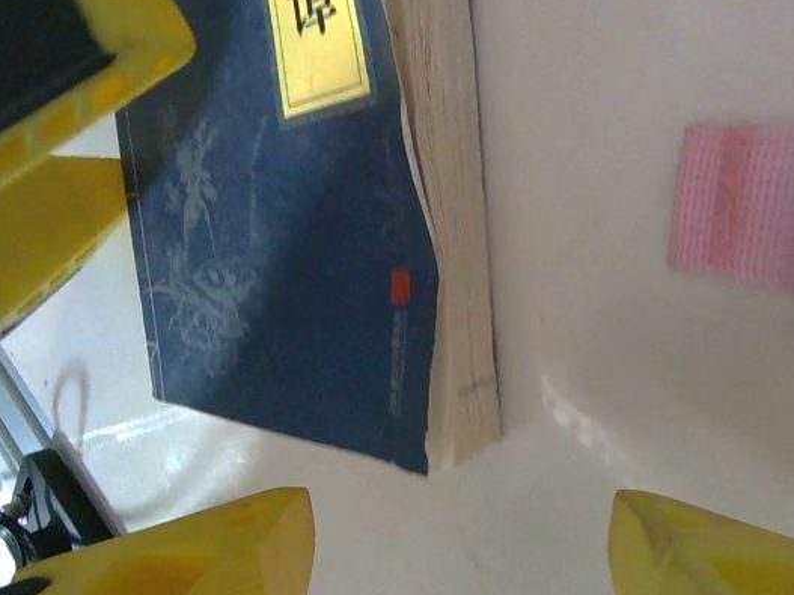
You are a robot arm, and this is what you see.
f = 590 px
Prompt: Looking at the image, how far left or right of the fingertips is the yellow label?
a. right: 1.2 in
b. left: 1.2 in
Response: b

Prompt: Looking at the image, how far left or right of the fingertips is the book @ 303,173?
a. left: 1.5 in
b. right: 1.5 in
Response: a

Prompt: For the hand to aim right at the book @ 303,173, up or down according to its camera?
a. up
b. down
Response: a

Prompt: How far above or below the gripper's pointing line is the yellow label in the wrist camera image?
a. up: 2.5 in
b. down: 2.5 in
Response: a

